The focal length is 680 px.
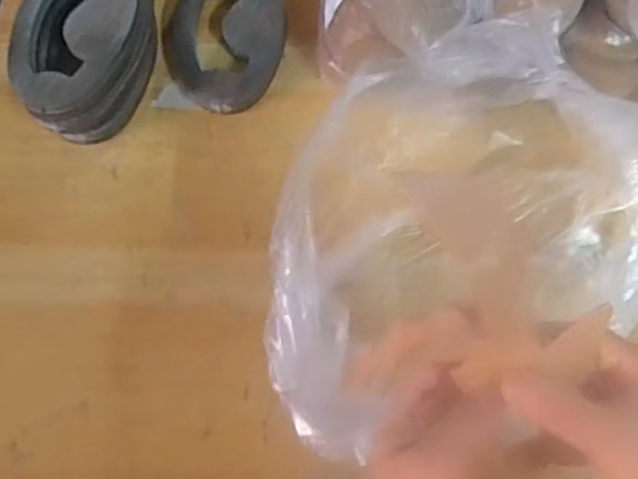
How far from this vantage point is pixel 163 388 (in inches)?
22.84

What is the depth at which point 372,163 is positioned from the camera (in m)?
0.587

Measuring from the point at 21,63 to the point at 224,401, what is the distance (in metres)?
0.337

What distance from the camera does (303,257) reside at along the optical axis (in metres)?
0.460

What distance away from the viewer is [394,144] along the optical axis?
58.6 cm

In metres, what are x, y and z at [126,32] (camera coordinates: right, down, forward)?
(-0.170, -0.185, 0.605)

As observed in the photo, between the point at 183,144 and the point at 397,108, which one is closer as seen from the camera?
the point at 397,108

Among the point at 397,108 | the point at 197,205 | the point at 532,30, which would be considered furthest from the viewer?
the point at 197,205

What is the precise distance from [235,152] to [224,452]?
25.7cm

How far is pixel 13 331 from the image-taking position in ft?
1.948

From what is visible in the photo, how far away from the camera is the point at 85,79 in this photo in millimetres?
593

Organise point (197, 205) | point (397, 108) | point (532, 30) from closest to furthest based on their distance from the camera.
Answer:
point (532, 30), point (397, 108), point (197, 205)

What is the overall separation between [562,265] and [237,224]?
28.5 cm

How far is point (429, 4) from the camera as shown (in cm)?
48.6

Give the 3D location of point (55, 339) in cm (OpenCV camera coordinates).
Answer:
(-21.6, 8.0, 59.2)

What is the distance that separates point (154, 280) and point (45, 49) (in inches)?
9.29

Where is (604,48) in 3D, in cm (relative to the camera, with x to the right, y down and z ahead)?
(23.7, -15.8, 53.9)

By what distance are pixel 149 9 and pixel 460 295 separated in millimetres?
403

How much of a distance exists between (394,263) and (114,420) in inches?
10.12

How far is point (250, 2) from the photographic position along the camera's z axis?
665mm

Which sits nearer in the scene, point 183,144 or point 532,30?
point 532,30

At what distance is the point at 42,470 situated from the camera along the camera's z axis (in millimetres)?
562

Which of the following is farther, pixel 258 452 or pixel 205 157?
pixel 205 157
